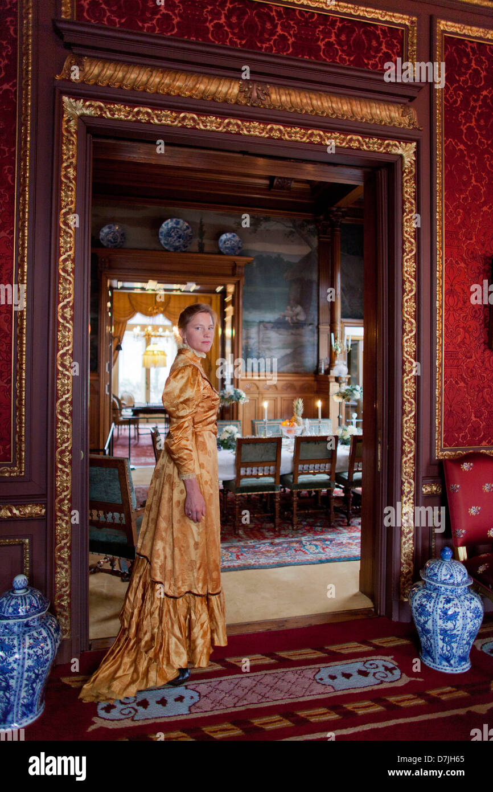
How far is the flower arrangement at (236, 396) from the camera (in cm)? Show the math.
Endpoints: (220, 399), (248, 398)
Actual size ≈ 35.4 cm
Size in pixels = √((248 − 220)² + (399 − 398)²) = 28 px
Focal length ≈ 510 px
Depth = focal length × actual size ÷ size in pixels = 510 × 35.4 ÷ 28 = 644.8 cm
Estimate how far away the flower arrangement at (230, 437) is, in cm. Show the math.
Endpoints: (229, 424), (229, 449)
Actual size ≈ 25.7 cm
Size in pixels = 449 − 424 = 25 px
Depth = focal length × actual size ÷ size in pixels = 510 × 25.7 ÷ 25 = 524.3 cm
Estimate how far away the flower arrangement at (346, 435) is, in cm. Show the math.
Endpoints: (336, 432), (362, 432)
Actual size ≈ 29.3 cm
Size in pixels = 362 − 336 = 26 px
Depth = focal length × actual size ÷ size in pixels = 510 × 29.3 ÷ 26 = 574.7 cm
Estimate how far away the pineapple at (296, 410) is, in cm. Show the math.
Endpoints: (298, 397), (296, 426)
Actual size ≈ 33.2 cm
Size in pixels = √((298 − 296)² + (426 − 397)²) = 29 px
Depth = focal length × actual size ÷ size in pixels = 510 × 33.2 ÷ 29 = 583.9 cm
